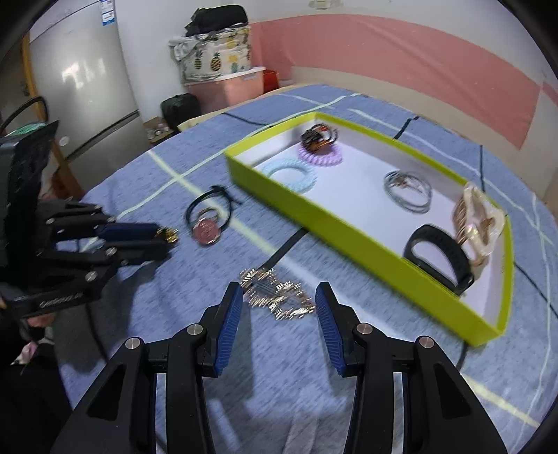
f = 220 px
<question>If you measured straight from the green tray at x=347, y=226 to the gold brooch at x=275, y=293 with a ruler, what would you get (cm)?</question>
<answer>Roughly 6.2 centimetres.</answer>
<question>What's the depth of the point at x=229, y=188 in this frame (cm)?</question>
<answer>Roughly 20.6 centimetres.</answer>
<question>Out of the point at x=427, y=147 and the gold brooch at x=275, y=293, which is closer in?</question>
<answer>The gold brooch at x=275, y=293.</answer>
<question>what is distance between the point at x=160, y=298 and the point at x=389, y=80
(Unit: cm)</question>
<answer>Roughly 149.8 centimetres.</answer>
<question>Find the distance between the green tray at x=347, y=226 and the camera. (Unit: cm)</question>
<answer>Roughly 12.9 centimetres.</answer>
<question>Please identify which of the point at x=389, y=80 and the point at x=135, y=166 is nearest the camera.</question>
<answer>The point at x=135, y=166.</answer>
